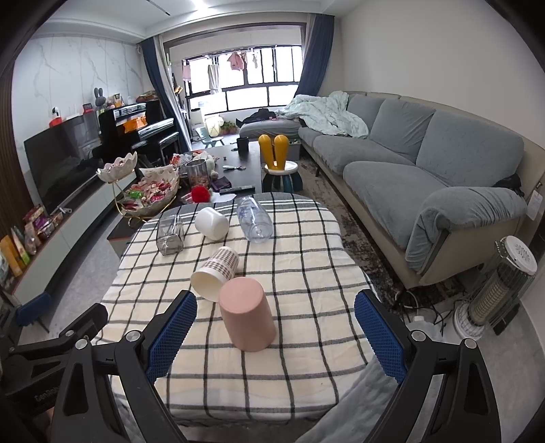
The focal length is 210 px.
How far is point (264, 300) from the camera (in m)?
0.250
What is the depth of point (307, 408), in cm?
21.0
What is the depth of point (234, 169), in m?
1.166
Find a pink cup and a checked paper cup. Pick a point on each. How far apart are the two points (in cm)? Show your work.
Pink cup: pixel (247, 315), depth ≈ 23.3 cm
Checked paper cup: pixel (215, 275), depth ≈ 33.0 cm
Gap across the image ≈ 7.1 cm
Depth gap = 33.0 - 23.3 = 9.7 cm
Distance = sqrt(gap across the image^2 + depth gap^2) = sqrt(7.1^2 + 9.7^2) = 12.0 cm
